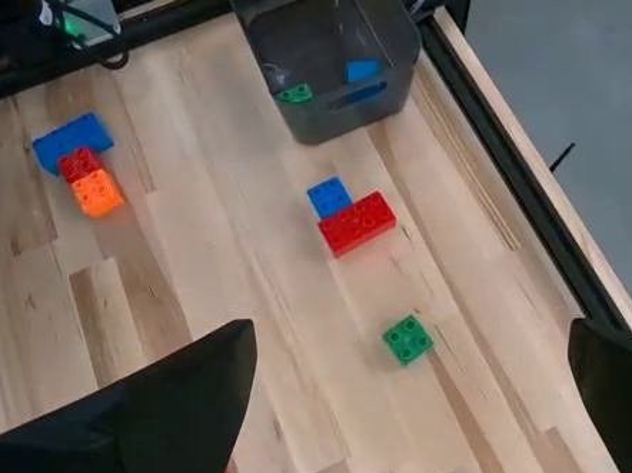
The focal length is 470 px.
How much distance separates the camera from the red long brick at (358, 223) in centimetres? 41.4 centimeters
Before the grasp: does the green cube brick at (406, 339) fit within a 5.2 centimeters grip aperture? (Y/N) Y
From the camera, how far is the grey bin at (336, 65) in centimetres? 48.3 centimeters
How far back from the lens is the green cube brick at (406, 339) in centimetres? 38.3 centimeters
